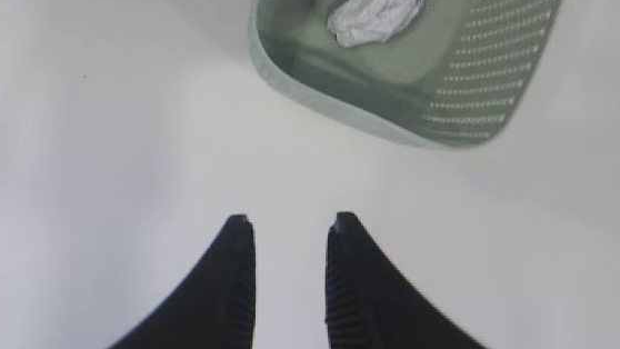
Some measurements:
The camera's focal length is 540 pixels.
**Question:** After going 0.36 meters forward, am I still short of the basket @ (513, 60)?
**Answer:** No

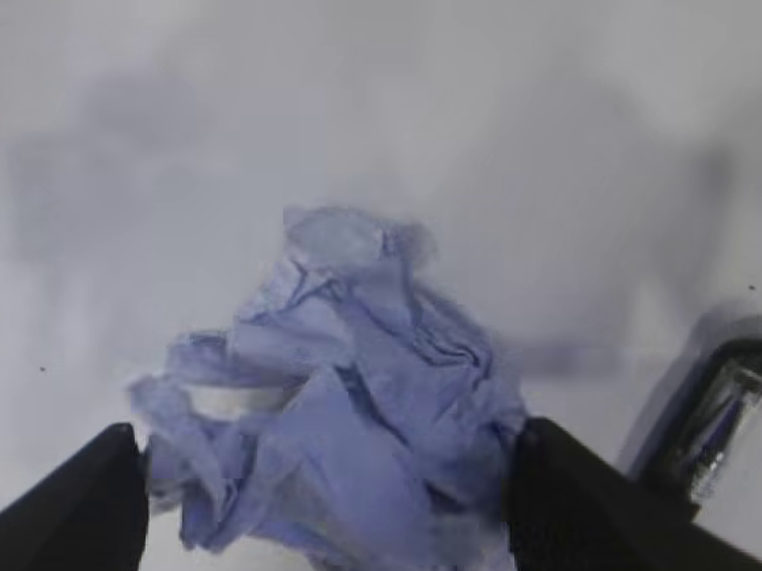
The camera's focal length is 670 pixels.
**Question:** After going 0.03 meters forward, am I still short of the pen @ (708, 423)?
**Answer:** No

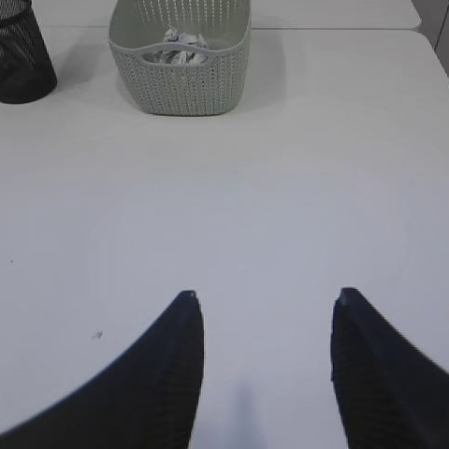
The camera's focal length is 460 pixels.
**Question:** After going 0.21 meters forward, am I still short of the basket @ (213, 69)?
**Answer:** Yes

